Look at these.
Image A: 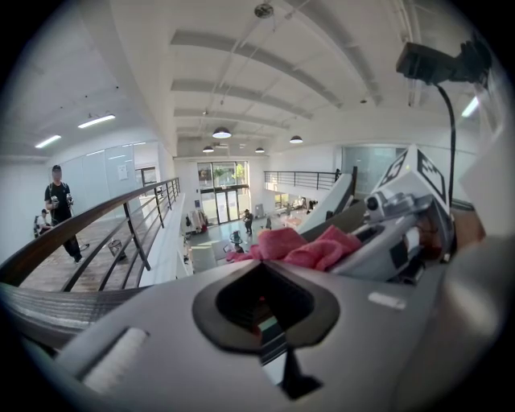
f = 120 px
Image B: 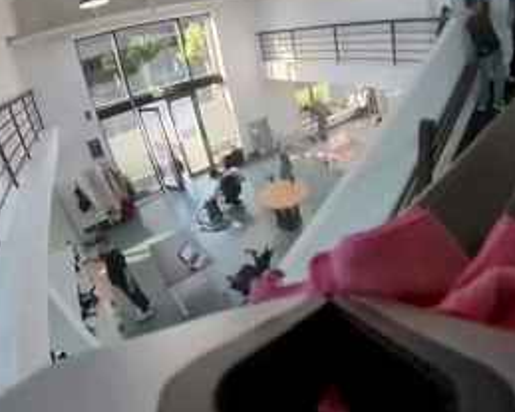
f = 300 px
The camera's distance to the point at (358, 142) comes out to 7.74 meters.
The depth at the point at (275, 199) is 5.66 meters.
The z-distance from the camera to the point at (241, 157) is 8.43 meters.
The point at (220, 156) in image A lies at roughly 6.71 meters from the camera.
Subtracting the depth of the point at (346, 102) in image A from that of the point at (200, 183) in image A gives 3.78 meters.
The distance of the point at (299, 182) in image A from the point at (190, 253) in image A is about 6.65 meters.
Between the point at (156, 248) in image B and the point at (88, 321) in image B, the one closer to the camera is the point at (88, 321) in image B.
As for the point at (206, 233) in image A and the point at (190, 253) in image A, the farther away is the point at (206, 233) in image A.
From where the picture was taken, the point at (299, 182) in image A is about 6.32 meters away.
